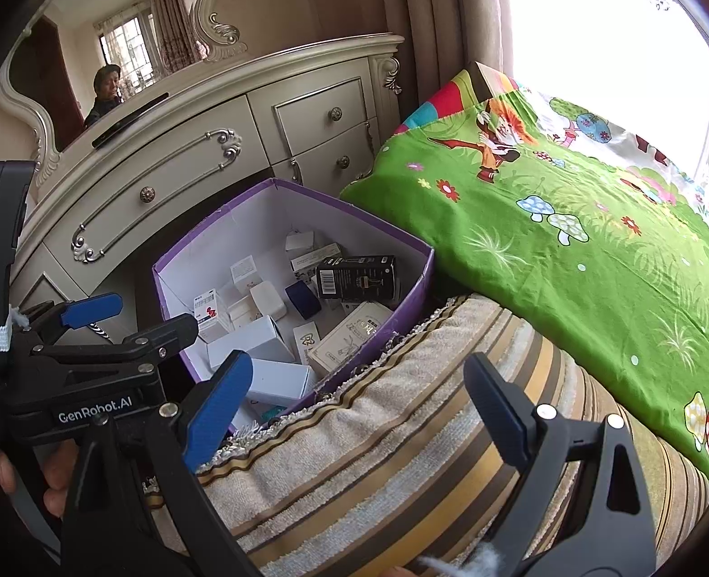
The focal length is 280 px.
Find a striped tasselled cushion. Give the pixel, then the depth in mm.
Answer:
(377,467), 98 mm

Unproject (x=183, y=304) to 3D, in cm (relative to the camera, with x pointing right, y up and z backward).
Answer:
(-27.1, -2.8, -37.9)

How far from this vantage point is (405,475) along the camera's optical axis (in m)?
0.093

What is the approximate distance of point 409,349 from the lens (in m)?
0.170

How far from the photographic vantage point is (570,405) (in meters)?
0.109

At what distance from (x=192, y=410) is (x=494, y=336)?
165mm

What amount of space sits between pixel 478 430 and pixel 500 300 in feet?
0.457

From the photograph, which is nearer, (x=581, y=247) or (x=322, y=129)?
(x=581, y=247)

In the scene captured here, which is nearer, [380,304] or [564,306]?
[564,306]

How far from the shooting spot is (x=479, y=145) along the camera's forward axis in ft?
1.208

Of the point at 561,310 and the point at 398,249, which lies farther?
the point at 398,249

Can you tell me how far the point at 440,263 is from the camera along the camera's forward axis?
0.831 ft

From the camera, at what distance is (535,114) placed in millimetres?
422

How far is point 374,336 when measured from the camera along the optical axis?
0.208 metres

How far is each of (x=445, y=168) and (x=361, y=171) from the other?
12.66 inches

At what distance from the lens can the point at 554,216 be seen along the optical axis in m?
0.263

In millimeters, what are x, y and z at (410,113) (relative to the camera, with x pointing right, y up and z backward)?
(133, 417, -559)

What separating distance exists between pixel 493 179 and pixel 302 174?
34.5 cm
